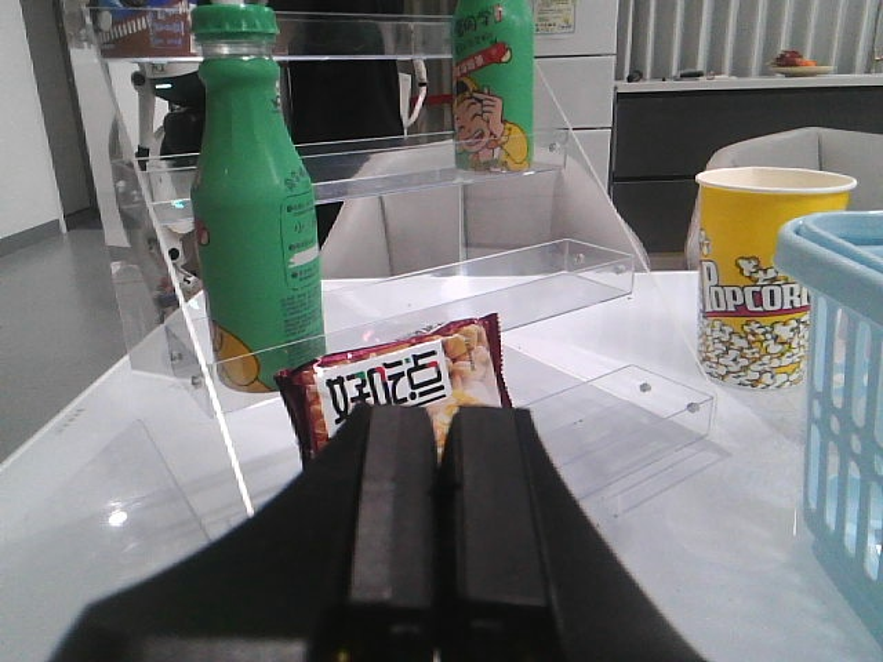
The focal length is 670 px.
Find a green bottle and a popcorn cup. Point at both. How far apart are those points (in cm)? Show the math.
Green bottle: at (253, 186), depth ≈ 35.2 cm
Popcorn cup: at (752, 306), depth ≈ 56.5 cm
Difference across the image ≈ 36.1 cm
Depth difference = 56.5 - 35.2 = 21.3 cm
Total distance = √(difference across the image² + depth difference²) = √(36.1² + 21.3²) = 41.9 cm
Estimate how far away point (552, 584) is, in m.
0.07
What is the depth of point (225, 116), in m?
0.35
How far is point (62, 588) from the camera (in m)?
0.39
